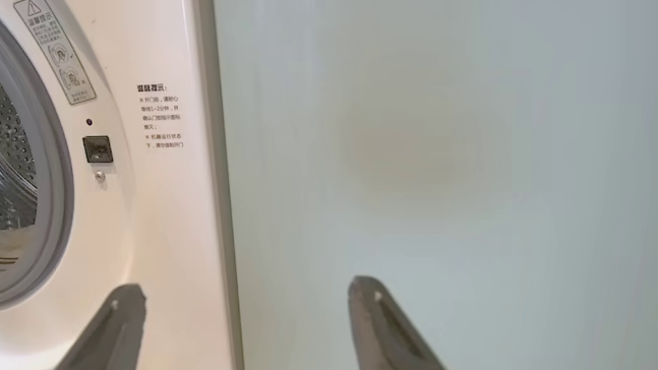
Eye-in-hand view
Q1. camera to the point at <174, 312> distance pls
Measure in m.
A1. 0.417 m from the camera.

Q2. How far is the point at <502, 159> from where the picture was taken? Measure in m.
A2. 0.355 m.

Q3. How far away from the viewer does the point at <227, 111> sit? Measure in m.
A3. Maybe 0.348 m.

